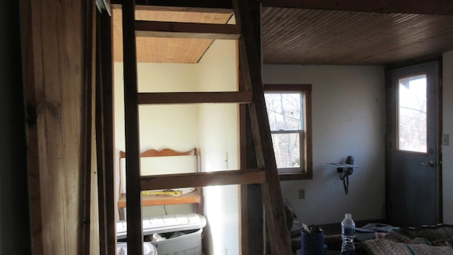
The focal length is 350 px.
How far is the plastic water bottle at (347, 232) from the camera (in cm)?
221.7
